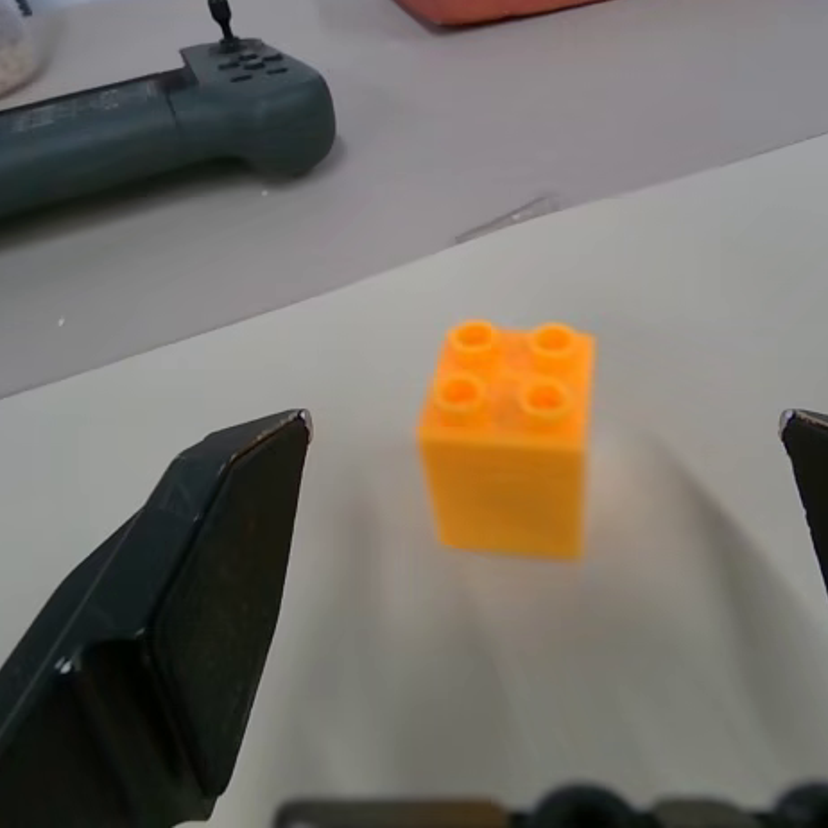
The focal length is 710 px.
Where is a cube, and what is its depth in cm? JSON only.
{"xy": [509, 439], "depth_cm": 12.7}
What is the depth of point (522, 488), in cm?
13.4
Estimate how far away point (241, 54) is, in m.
0.284
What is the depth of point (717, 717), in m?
0.119
